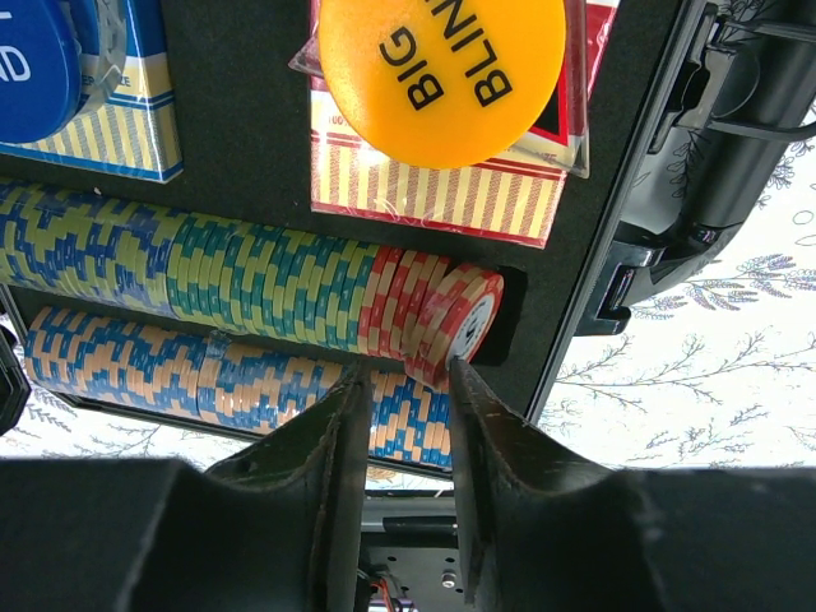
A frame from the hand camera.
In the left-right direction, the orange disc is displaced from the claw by 7 mm right.
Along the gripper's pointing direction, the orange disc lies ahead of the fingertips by 18 mm.
